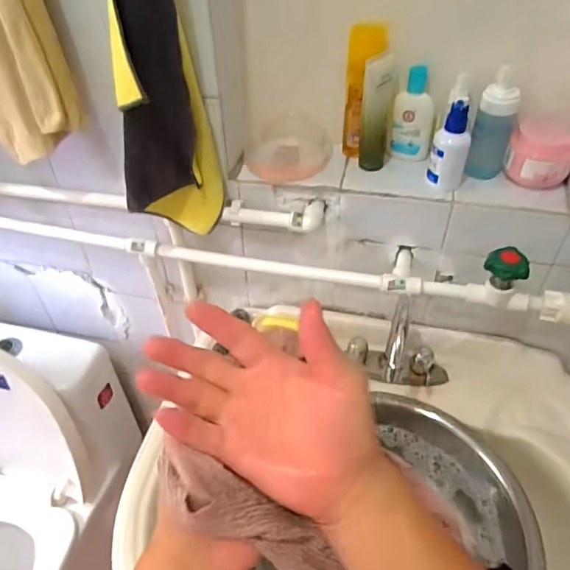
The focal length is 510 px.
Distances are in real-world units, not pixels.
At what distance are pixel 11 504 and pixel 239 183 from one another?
0.88m

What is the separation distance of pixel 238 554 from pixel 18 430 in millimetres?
908

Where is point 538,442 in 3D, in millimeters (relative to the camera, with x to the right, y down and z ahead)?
(369, 230, 738)

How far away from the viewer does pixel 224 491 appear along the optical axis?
0.32m

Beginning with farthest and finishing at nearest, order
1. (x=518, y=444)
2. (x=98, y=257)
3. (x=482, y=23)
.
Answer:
(x=98, y=257)
(x=518, y=444)
(x=482, y=23)

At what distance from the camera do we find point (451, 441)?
2.596ft

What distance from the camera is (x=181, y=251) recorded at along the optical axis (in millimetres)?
793

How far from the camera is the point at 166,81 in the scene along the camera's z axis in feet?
1.99

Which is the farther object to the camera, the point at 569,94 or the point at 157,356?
the point at 569,94

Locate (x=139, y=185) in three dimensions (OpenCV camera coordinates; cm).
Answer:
(-18.9, -12.8, 65.7)

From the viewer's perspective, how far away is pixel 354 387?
0.31 m

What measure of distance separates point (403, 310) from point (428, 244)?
0.464 feet

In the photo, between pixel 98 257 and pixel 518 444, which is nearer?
pixel 518 444

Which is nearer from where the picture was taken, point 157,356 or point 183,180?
point 157,356

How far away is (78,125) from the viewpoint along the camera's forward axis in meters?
0.65

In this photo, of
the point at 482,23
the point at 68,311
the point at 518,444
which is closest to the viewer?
the point at 482,23

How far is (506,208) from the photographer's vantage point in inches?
26.98

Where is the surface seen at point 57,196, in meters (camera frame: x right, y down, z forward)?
(-0.355, -0.139, 0.793)

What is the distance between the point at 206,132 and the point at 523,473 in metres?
0.66

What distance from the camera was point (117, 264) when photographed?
3.196 ft

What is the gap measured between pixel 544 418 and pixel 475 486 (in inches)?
6.58

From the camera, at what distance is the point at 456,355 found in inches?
32.25

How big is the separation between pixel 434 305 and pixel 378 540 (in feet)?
1.85
